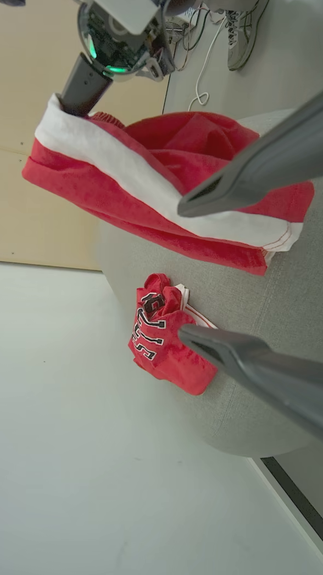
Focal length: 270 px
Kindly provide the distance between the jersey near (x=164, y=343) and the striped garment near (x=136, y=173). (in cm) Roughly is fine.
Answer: 28
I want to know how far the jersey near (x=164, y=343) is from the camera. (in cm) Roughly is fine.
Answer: 41
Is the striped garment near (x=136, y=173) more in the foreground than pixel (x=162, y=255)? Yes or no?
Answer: Yes
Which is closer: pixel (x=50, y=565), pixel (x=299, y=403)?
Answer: pixel (x=299, y=403)
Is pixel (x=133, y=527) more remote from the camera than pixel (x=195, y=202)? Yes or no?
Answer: Yes
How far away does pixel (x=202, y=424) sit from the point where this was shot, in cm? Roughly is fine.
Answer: 46
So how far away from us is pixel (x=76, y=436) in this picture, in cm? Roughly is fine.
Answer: 65
